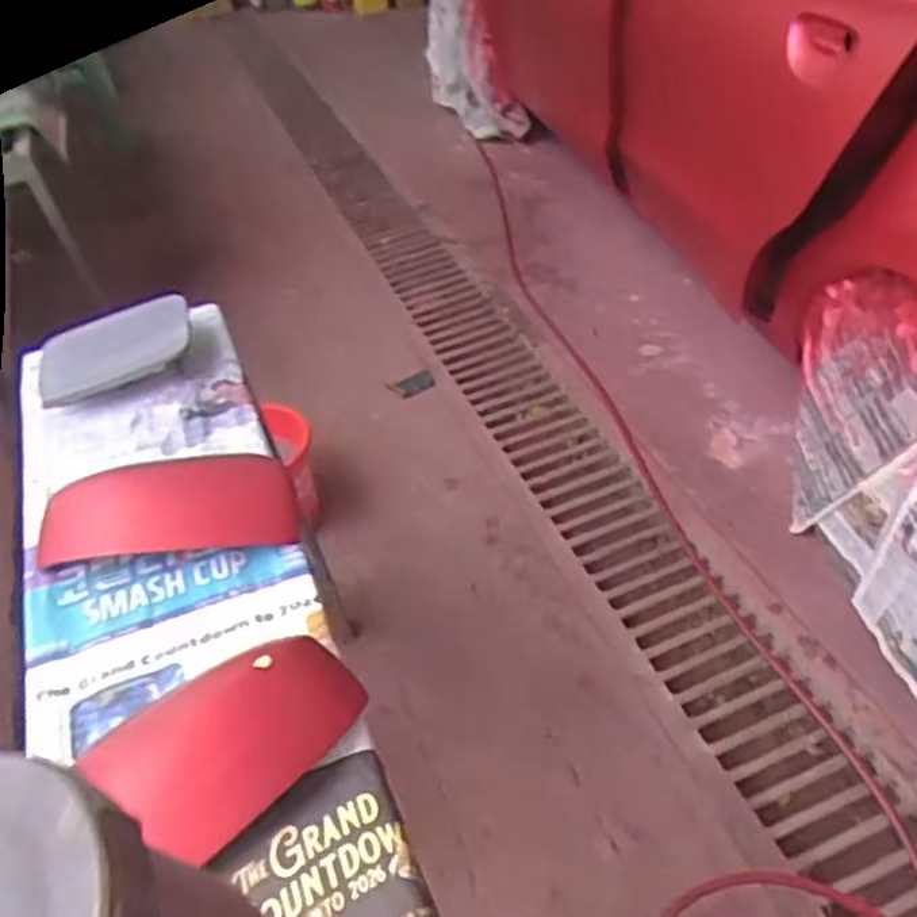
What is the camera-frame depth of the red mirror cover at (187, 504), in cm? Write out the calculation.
Opposite edges: (41, 523), (297, 497)
Physical size across the line of sight ≈ 24.3 cm
Apparent size = √((297 − 41)² + (523 − 497)²) = 257 px
Focal length ≈ 870 px
Distance = focal length × physical size ÷ apparent size = 870 × 24.3 ÷ 257 = 82.3 cm
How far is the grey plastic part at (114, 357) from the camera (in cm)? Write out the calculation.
Opposite edges: (38, 378), (190, 324)
Physical size across the line of sight ≈ 19.4 cm
Apparent size = √((190 − 38)² + (378 − 324)²) = 161 px
Distance = focal length × physical size ÷ apparent size = 870 × 19.4 ÷ 161 = 104.8 cm
